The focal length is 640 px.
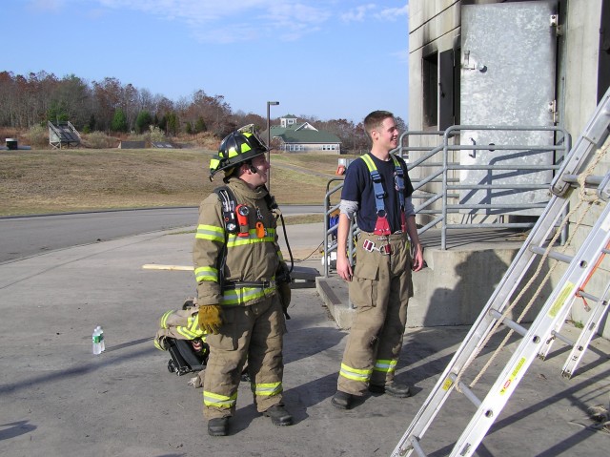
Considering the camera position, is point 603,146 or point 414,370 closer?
point 603,146

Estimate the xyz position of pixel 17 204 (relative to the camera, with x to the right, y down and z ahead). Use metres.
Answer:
(-14.41, -1.19, 32.06)

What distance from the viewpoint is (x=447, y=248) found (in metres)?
6.31

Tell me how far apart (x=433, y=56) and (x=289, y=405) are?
708cm

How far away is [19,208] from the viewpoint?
29.6 meters

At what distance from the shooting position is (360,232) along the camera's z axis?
4609 millimetres

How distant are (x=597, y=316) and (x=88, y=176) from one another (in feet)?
139

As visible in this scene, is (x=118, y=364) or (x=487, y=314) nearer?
(x=487, y=314)

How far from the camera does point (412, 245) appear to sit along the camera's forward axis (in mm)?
4969

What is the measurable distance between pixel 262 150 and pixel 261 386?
5.19ft

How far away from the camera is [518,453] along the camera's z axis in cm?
370

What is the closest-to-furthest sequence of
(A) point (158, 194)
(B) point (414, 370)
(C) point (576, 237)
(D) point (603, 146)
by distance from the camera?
(D) point (603, 146), (B) point (414, 370), (C) point (576, 237), (A) point (158, 194)

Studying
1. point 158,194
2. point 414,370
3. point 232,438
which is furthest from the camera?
point 158,194

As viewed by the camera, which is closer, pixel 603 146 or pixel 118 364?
pixel 603 146

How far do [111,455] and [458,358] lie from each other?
2077 mm

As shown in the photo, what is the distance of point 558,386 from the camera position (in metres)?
4.68

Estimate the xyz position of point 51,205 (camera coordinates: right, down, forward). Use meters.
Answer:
(-12.85, -1.16, 32.47)

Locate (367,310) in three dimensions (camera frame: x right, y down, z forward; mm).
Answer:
(439, 576, 4496)

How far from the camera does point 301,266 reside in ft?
32.2

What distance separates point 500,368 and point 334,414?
1.57 m

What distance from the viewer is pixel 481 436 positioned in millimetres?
2799

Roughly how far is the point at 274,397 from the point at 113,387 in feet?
4.62

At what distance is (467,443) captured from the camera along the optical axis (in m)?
2.83
